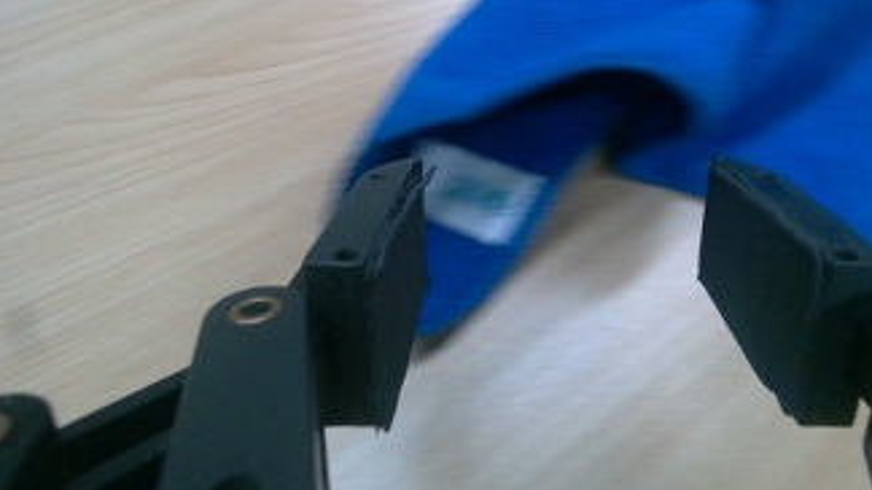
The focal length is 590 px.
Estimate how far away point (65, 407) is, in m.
0.135
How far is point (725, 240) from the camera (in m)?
0.093
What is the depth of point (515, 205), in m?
0.155
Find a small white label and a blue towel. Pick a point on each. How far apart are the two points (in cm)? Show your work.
Small white label: pixel (480, 192), depth: about 15.7 cm
Blue towel: pixel (722, 17), depth: about 16.7 cm
Gap in the image plane: about 8.5 cm
Depth gap = 16.7 - 15.7 = 1.0 cm
Total distance = sqrt(gap in the image plane^2 + depth gap^2) = sqrt(8.5^2 + 1.0^2) = 8.6 cm
